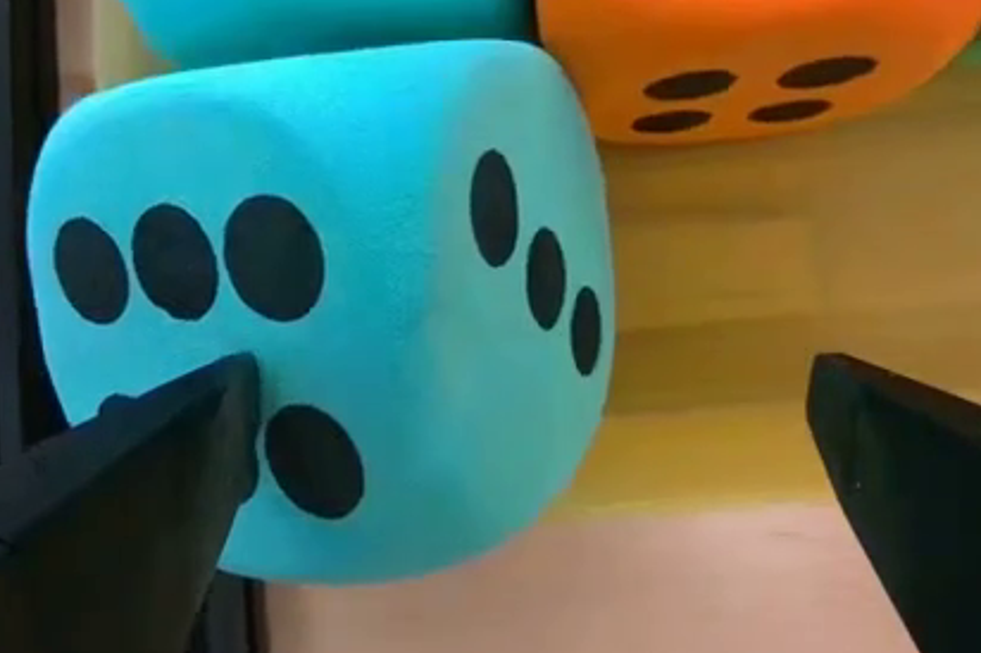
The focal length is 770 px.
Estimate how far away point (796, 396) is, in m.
0.191
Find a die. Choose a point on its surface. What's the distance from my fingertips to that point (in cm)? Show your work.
Where the fingertips would meet: at (540, 382), depth ≈ 11.0 cm
Die: at (322, 213), depth ≈ 10.2 cm
Forward = object depth - fingertip depth = 10.2 - 11.0 = -0.8 cm
Right of the fingertips ≈ -2.9 cm
Down from the fingertips ≈ -2.4 cm
Total distance = √(forward² + right² + down²) = √((-0.8)² + (-2.9)² + (-2.4)²) = 3.8 cm
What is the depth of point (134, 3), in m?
0.135
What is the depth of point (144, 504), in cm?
7.6
